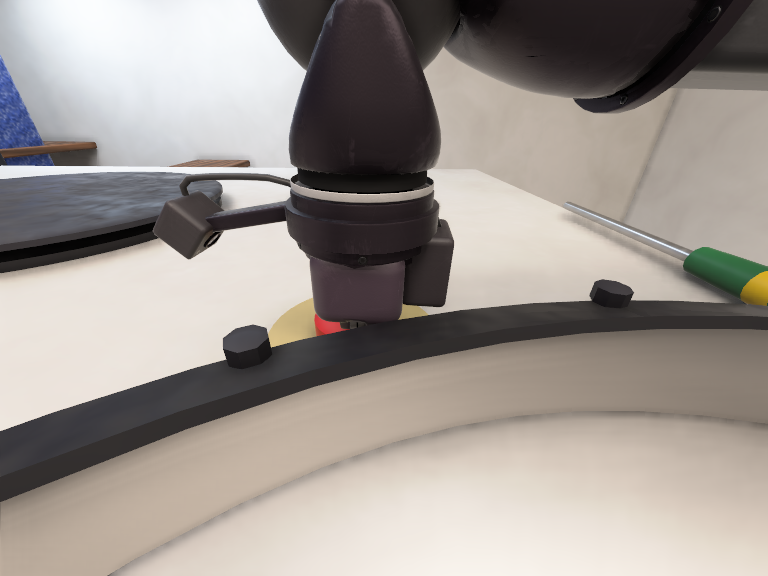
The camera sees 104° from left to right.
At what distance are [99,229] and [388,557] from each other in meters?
0.51

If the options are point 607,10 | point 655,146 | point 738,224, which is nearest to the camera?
point 607,10

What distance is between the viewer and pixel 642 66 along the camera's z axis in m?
0.10

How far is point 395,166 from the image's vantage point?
10.3 cm

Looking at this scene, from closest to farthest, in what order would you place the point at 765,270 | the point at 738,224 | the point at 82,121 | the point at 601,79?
the point at 601,79
the point at 765,270
the point at 738,224
the point at 82,121

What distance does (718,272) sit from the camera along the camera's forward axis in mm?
340

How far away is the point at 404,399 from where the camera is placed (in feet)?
0.46

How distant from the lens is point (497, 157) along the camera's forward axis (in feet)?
6.93

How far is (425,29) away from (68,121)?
2825 millimetres

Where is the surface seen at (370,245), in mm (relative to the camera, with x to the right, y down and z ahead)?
(-5, -16, 112)

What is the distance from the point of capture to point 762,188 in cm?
155.9

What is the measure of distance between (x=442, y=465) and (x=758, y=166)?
2.52 metres

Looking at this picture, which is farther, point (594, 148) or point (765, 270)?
point (594, 148)

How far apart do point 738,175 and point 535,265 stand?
2242 millimetres

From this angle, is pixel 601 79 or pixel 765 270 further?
pixel 765 270

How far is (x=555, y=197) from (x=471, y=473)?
2598 mm

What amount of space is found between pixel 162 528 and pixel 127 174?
923mm

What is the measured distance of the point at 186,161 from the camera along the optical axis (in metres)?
2.01

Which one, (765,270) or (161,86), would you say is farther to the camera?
(161,86)

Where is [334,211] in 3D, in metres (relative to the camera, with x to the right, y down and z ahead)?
(-0.018, -0.028, 0.109)

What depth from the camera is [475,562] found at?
4.71 inches

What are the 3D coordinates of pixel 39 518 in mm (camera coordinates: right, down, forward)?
(-100, 67, 87)

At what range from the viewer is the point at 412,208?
11.5 centimetres
